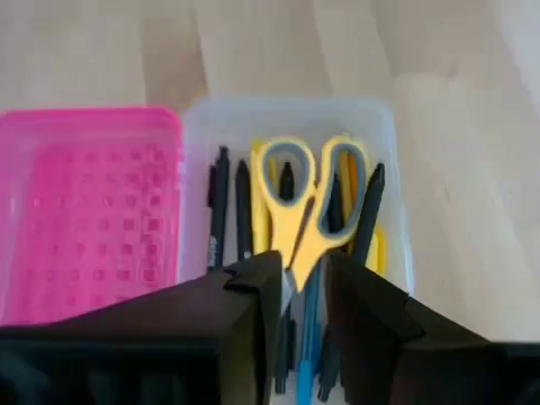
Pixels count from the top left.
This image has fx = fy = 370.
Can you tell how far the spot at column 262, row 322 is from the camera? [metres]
Relative to the camera, the spot at column 262, row 322 sits at a depth of 0.064 m.
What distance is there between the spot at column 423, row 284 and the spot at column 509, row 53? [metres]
As the crow flies, the spot at column 423, row 284 to the spot at column 509, row 53 is 0.179 m.
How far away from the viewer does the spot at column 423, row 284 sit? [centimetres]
The distance between the lens and the spot at column 423, row 284 is 22.6 cm.
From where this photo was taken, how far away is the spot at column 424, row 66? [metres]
The distance between the lens and the spot at column 424, row 66 is 0.263 m.
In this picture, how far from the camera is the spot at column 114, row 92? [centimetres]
The distance between the lens and the spot at column 114, row 92 is 27.8 cm.
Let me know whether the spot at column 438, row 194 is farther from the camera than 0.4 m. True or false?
false
